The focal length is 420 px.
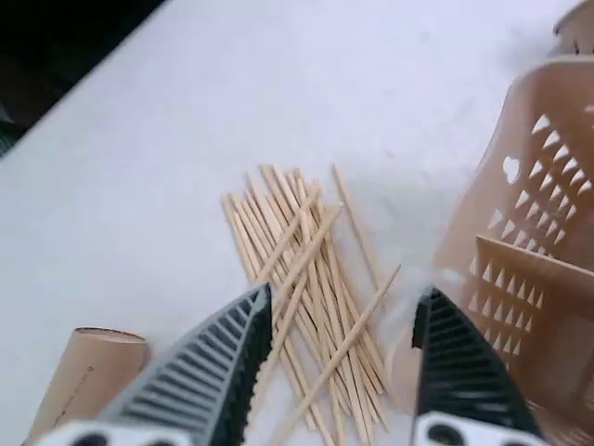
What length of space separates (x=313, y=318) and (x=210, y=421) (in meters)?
0.226

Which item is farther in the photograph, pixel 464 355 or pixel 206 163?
pixel 206 163

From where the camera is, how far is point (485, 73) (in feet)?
0.977

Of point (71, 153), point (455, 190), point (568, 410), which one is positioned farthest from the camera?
point (71, 153)

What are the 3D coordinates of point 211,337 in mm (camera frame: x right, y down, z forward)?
(-21, 28, 102)

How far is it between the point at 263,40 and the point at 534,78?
23.5 centimetres

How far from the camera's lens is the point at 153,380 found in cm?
8.9

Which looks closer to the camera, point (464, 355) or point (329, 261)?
point (464, 355)

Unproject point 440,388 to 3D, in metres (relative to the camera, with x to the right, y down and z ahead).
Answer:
(0.030, 0.034, 0.087)

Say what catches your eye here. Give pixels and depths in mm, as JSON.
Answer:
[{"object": "chopsticks", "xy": [297, 246], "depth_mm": 312}, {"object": "basket", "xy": [530, 232], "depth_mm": 231}, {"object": "tabletop", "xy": [140, 140], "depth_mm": 368}]

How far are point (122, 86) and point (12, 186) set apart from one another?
147 millimetres

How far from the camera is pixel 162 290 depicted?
1.123ft

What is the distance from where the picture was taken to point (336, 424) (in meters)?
0.298

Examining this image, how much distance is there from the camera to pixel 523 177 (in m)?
0.204

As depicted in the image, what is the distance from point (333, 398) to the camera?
29.7cm

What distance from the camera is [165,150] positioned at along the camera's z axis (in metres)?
0.359

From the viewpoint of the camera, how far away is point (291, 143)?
0.326 meters

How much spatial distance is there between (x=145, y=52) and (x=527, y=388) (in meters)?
0.391
